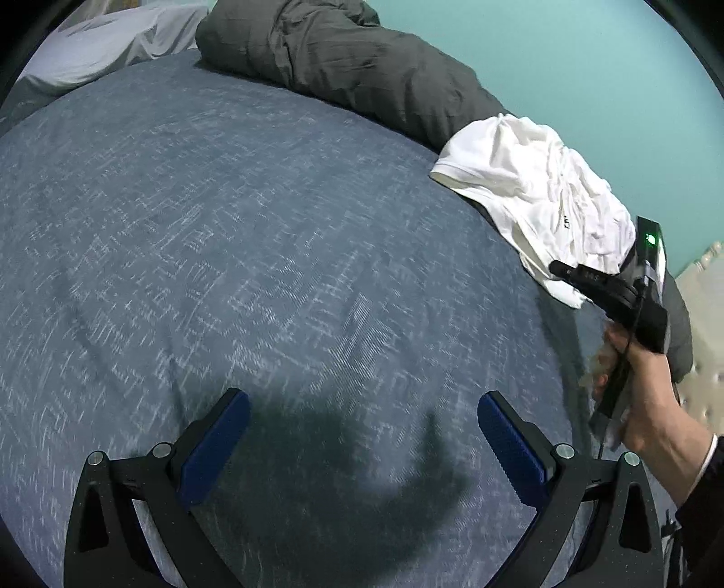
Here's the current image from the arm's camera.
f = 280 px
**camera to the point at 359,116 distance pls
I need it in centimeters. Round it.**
Looks like 37 centimeters.

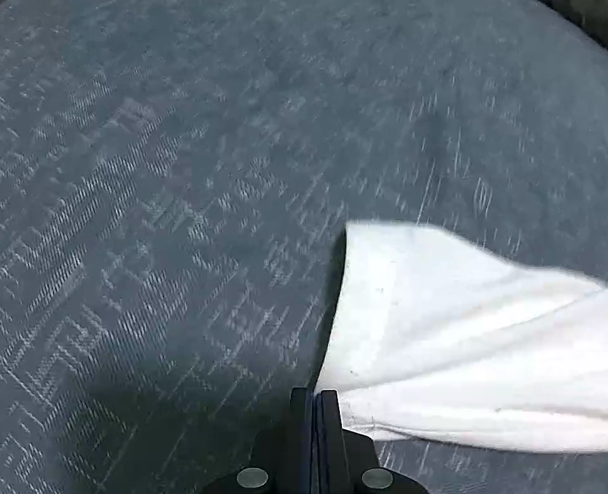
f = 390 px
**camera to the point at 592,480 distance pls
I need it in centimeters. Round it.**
Looks like 13 centimeters.

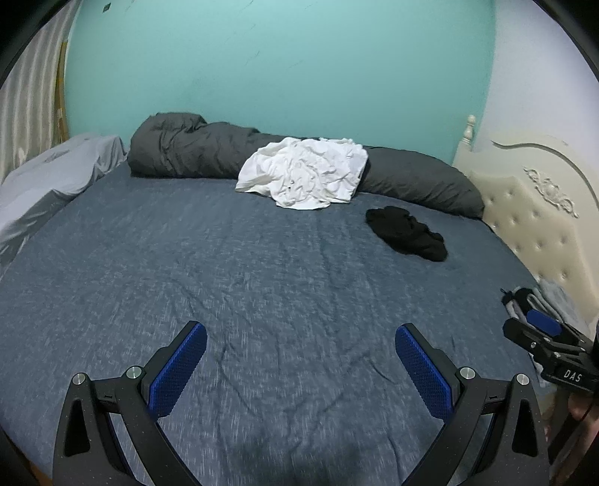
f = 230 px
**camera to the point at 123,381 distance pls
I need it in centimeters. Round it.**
Looks like 6 centimeters.

